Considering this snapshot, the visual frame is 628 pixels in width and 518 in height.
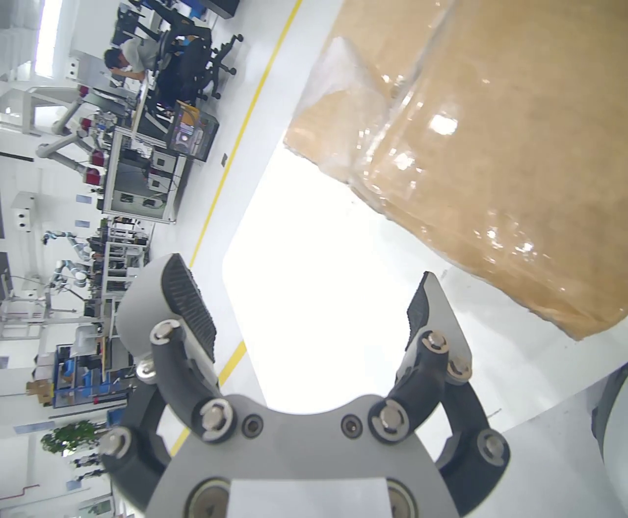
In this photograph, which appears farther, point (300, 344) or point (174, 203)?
point (174, 203)

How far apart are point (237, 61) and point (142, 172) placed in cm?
187.2

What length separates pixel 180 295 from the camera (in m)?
0.098

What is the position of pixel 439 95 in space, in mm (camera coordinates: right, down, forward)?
(69, -85, 115)

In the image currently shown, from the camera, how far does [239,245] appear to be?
0.629m

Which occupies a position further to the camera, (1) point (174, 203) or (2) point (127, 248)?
(2) point (127, 248)

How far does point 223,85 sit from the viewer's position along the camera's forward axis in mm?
2447

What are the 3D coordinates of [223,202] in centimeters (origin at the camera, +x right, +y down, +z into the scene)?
(-77.2, -55.3, 218.9)

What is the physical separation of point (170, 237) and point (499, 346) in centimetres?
396.7

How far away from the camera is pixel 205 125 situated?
241.8 cm

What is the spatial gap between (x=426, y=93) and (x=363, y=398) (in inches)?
5.79

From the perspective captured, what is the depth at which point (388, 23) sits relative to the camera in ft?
0.472

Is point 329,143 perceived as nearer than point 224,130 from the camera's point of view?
Yes

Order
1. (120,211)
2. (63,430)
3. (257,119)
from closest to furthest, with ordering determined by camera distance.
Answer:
(257,119) < (120,211) < (63,430)

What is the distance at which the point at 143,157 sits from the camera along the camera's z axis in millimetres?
3073

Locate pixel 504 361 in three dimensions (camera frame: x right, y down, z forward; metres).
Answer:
(0.191, 0.097, 0.212)

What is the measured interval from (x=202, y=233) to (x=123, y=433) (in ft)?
8.830

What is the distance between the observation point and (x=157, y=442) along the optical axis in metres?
0.069

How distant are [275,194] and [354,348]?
358mm

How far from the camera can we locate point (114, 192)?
282.8 cm

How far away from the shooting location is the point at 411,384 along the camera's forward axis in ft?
0.234

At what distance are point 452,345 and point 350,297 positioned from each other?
0.267m

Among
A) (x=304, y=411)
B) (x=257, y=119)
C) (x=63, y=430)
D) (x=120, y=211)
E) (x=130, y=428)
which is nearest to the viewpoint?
(x=130, y=428)
